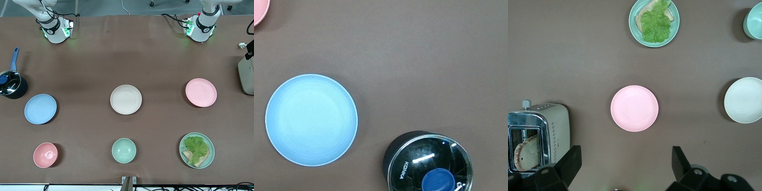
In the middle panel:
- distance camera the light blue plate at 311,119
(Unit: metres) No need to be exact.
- About 0.63 m
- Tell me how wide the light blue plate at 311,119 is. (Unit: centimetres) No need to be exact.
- About 20 cm
